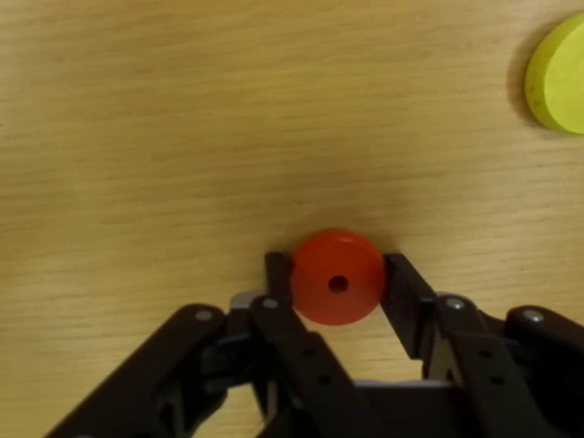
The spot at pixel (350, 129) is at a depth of six inches.
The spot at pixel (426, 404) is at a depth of four inches.
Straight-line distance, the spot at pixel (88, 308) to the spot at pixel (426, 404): five inches.
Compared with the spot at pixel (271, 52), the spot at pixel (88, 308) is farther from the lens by one inch.
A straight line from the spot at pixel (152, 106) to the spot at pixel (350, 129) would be three inches long.
